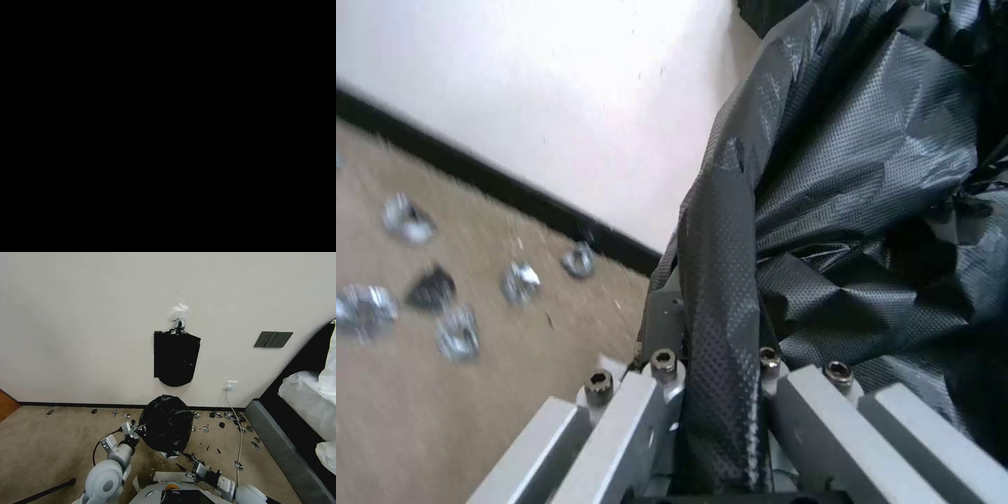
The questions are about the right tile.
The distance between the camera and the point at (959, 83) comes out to 175 millimetres.
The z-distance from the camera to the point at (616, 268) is 654 millimetres.
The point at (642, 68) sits 462 millimetres from the camera.
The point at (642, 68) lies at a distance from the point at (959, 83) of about 366 millimetres.
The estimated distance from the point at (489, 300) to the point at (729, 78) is 424 millimetres.
